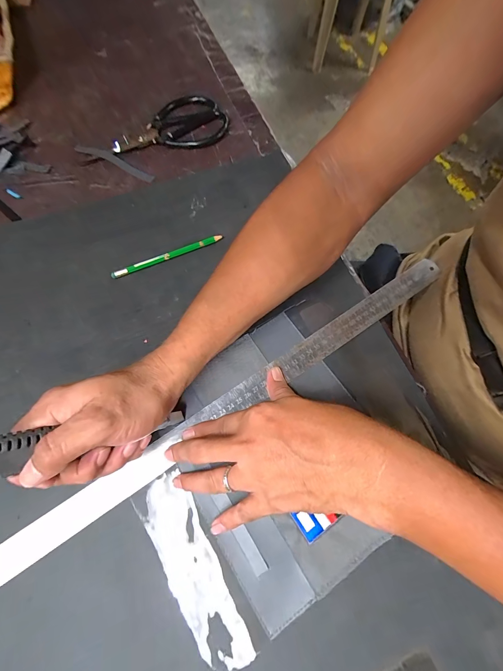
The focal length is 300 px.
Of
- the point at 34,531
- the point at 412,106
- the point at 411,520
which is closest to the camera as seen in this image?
the point at 411,520

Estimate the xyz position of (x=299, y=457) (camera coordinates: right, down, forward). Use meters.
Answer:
(0.032, 0.083, 0.205)

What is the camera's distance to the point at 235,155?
1.415ft

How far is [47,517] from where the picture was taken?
10.37 inches

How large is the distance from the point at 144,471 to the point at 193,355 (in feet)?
0.40

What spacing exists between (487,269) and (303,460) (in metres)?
0.23

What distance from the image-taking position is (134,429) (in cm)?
21.3

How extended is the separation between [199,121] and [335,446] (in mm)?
497

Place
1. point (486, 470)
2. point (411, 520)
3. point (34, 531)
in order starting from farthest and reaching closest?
point (486, 470)
point (34, 531)
point (411, 520)

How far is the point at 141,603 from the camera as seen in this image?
0.24 m

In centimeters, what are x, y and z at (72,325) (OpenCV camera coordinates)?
(-20.4, -1.1, 33.8)

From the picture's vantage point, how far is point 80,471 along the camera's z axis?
22.2 cm

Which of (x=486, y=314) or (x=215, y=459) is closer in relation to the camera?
(x=215, y=459)

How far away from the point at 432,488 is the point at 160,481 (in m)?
0.22

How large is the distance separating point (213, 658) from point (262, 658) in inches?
1.46

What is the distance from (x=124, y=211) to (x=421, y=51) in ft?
1.12

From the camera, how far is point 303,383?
0.31 m

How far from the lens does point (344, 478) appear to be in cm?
19.1

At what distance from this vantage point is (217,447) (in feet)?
0.77

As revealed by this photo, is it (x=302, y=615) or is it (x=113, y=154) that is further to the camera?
(x=113, y=154)

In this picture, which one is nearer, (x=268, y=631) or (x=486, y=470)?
(x=268, y=631)

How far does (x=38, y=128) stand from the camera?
18.30 inches

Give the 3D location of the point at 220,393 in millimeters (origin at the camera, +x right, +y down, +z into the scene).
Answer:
(-32, 60, 310)
